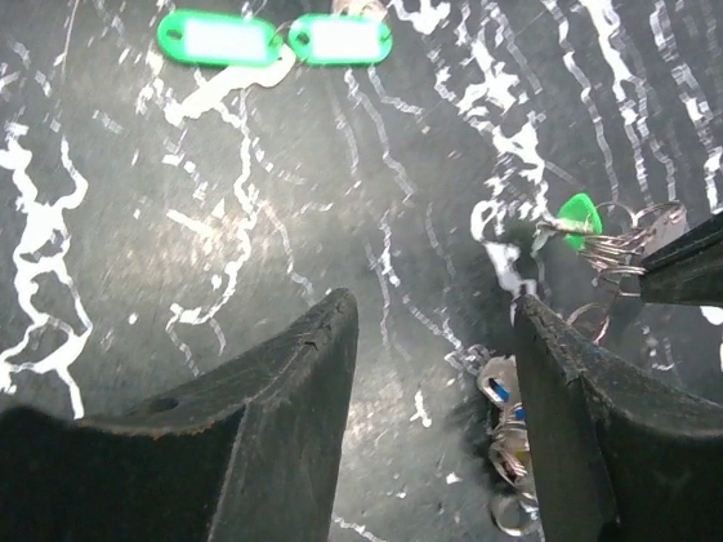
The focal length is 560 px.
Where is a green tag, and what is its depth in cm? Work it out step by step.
Pixel: (333, 39)
Opposite edges: (289, 40), (391, 40)
Size in pixels = 391 - 289 = 102 px
True size: about 4.9 cm
Depth = focal length * true size / size in pixels = 560 * 4.9 / 102 = 26.9 cm
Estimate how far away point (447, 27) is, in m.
0.294
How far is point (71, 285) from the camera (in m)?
0.196
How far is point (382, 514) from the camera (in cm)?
23.6
